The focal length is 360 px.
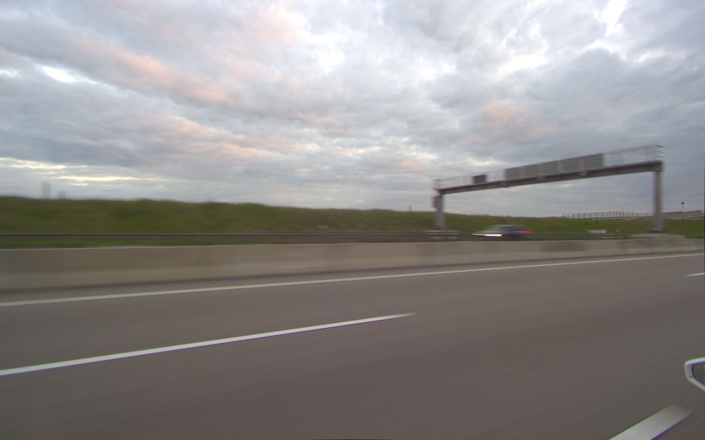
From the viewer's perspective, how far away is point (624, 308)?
6.66 m

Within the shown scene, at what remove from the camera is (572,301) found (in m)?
7.32

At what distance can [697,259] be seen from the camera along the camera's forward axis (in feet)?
58.3

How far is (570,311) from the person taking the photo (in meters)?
6.44

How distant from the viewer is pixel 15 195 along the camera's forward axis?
26.5 meters

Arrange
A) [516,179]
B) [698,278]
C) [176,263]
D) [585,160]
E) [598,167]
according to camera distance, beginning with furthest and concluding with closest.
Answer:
[516,179], [585,160], [598,167], [698,278], [176,263]

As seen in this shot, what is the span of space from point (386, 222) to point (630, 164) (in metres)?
22.3

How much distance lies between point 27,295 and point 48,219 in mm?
24092

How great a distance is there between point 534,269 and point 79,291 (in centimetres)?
1281

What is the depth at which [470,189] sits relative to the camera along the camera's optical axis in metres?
38.5

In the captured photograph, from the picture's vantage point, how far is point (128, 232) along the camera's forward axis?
26558 millimetres

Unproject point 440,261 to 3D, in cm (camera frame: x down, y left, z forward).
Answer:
(133, -307, 1293)

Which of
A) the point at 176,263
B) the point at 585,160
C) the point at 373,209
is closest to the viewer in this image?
the point at 176,263

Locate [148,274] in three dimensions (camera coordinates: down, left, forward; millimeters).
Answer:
(1150, 4737, 8277)

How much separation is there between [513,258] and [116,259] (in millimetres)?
13746

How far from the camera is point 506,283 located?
9270mm

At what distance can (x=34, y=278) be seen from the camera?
7285mm

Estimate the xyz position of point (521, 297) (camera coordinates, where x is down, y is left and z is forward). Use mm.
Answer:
(1512, -3501, 7602)

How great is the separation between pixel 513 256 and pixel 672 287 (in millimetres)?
6033

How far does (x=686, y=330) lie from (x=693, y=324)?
61cm

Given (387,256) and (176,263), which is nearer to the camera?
(176,263)

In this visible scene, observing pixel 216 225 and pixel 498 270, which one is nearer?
pixel 498 270
